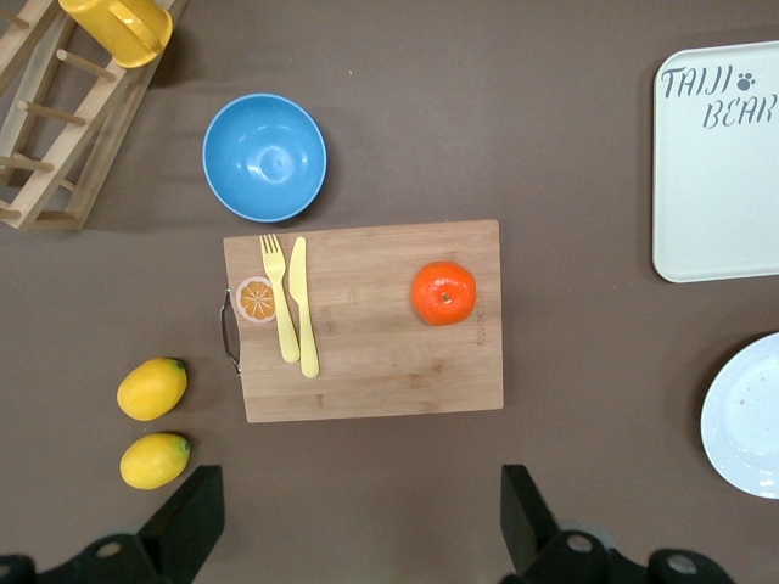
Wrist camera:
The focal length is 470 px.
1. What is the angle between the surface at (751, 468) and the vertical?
around 70°
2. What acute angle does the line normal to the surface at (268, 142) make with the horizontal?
around 76°
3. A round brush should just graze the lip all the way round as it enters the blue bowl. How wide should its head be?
around 4.9 inches
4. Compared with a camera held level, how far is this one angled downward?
around 81°
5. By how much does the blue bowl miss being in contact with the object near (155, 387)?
around 7.9 inches
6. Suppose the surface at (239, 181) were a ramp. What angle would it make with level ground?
around 39°
